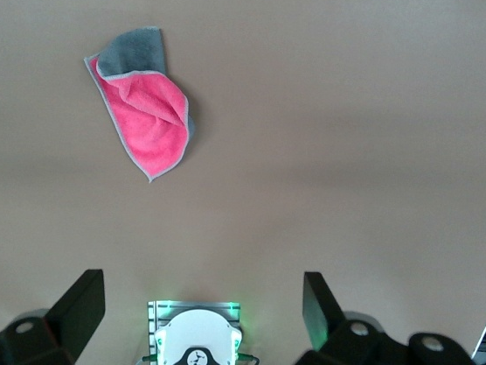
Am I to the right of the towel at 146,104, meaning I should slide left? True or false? true
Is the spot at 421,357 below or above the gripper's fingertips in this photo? below
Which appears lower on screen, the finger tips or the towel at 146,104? the finger tips
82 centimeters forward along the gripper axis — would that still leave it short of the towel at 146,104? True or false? false
